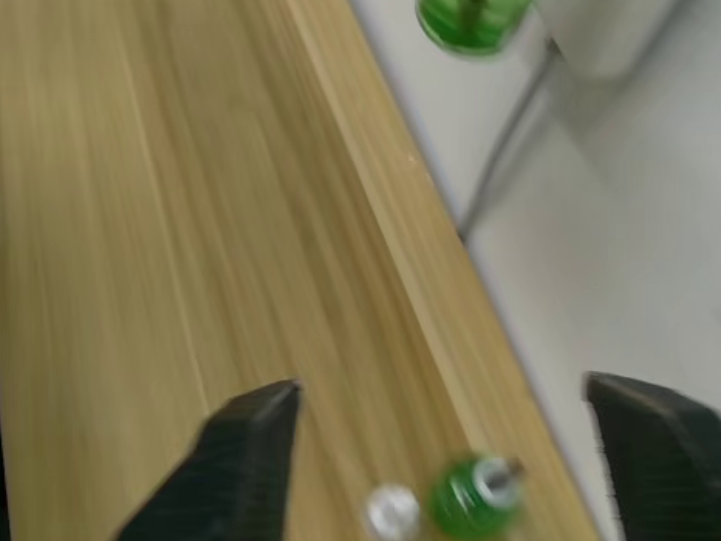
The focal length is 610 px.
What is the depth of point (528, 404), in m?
0.380
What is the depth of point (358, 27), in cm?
52.6
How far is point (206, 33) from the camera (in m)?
0.474
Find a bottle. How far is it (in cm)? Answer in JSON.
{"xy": [474, 498], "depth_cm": 30.4}
